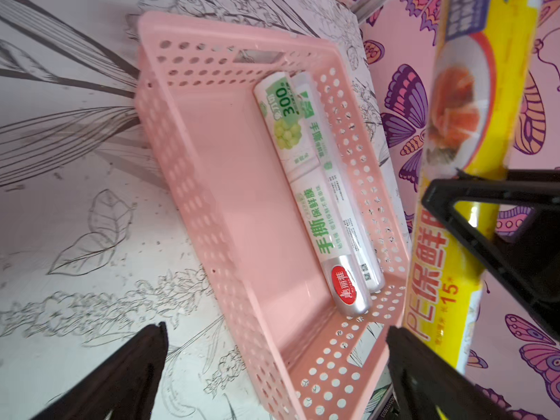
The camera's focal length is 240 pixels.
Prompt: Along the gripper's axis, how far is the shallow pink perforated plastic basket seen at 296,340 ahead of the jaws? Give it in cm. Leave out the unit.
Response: 12.0

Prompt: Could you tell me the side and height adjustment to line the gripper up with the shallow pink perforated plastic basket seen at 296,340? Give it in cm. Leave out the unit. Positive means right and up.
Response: [2.4, -17.2]

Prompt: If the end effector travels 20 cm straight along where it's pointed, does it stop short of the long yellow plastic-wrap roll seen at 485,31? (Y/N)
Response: N.

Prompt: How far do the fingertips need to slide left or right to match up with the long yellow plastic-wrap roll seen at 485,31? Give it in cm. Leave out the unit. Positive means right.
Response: 9.9

